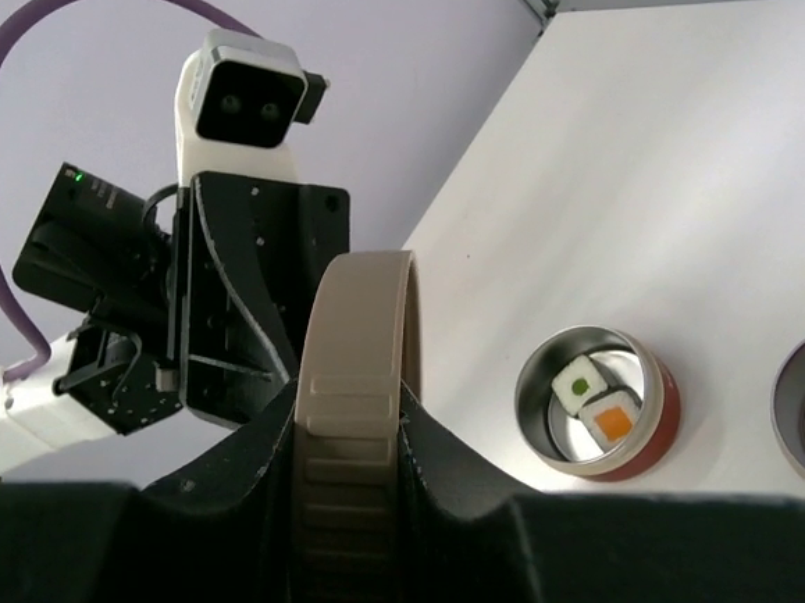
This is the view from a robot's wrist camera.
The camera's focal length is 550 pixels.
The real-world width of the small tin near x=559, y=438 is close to 11.9 cm.
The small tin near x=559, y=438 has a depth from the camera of 45.0 cm.
